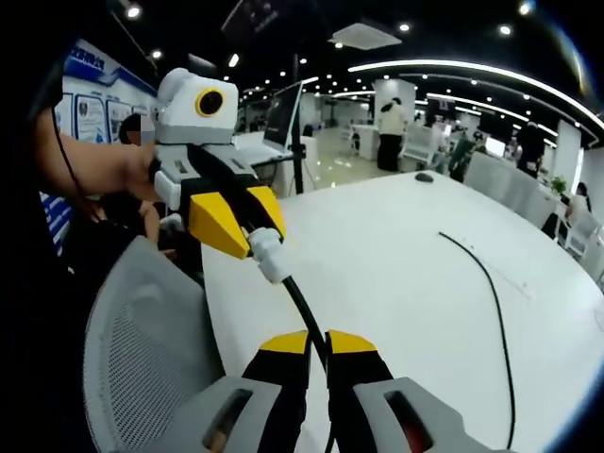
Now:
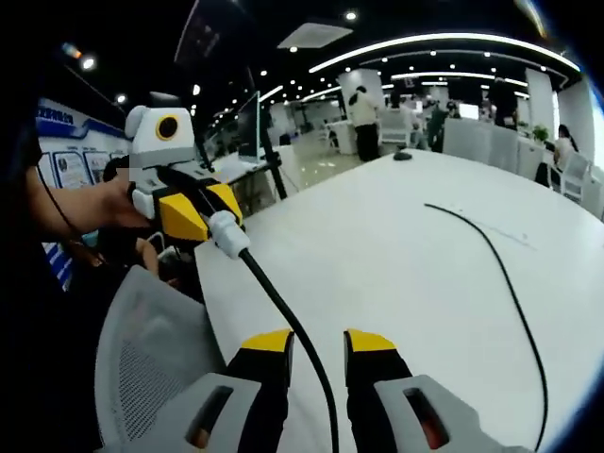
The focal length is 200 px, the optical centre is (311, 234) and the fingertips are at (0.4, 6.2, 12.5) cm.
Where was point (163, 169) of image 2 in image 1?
[195, 149]
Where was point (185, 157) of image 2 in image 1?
[222, 139]
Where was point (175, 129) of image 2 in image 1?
[218, 107]
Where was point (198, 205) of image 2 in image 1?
[238, 213]
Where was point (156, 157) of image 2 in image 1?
[190, 133]
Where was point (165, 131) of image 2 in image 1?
[206, 106]
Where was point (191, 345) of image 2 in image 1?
[185, 330]
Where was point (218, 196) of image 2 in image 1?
[261, 205]
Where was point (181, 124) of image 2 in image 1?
[226, 102]
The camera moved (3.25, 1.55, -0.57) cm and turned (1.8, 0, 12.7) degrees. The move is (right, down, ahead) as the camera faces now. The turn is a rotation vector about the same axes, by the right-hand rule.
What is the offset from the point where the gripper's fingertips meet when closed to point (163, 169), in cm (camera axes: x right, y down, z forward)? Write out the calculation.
In image 1: (195, 149)
Lens distortion: too large to triangulate
Depth ≈ 15.7 cm
Right of the camera ≈ -15.2 cm
Down from the camera ≈ -6.8 cm
From the fingertips = (right, down, depth) - fingertips = (-15.2, -6.8, 15.7) - (0.4, 6.2, 12.5) = (-15.6, -13.0, 3.2) cm
Between the fingers? no
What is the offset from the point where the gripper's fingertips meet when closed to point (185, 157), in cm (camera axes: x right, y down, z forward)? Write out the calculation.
In image 1: (222, 139)
Lens distortion: too large to triangulate
Depth ≈ 17.8 cm
Right of the camera ≈ -14.0 cm
Down from the camera ≈ -8.7 cm
From the fingertips = (right, down, depth) - fingertips = (-14.0, -8.7, 17.8) - (0.4, 6.2, 12.5) = (-14.4, -14.9, 5.3) cm
Between the fingers? no
